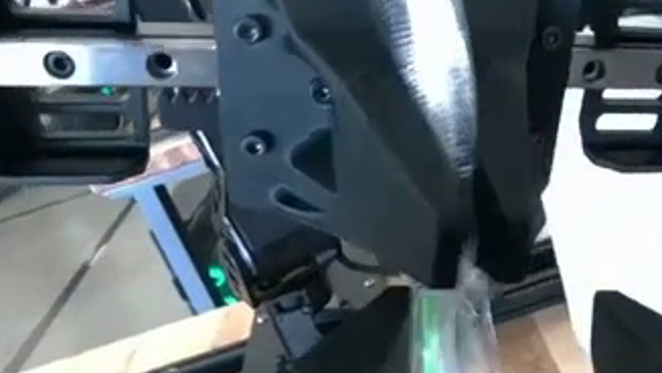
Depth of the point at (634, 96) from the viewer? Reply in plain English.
Seen from the camera, the point at (634, 96) lies at a depth of 16.6 cm.
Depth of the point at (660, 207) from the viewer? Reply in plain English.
Seen from the camera, the point at (660, 207) lies at a depth of 36.3 cm.
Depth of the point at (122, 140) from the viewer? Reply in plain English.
Seen from the camera, the point at (122, 140) lies at a depth of 16.8 cm.
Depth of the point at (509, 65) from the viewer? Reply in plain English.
Seen from the camera, the point at (509, 65) lies at a depth of 12.1 cm.
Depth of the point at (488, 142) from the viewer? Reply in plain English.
Seen from the camera, the point at (488, 142) lies at a depth of 10.1 cm.
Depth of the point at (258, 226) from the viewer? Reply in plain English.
Seen from the camera, the point at (258, 226) lies at a depth of 48.6 cm.
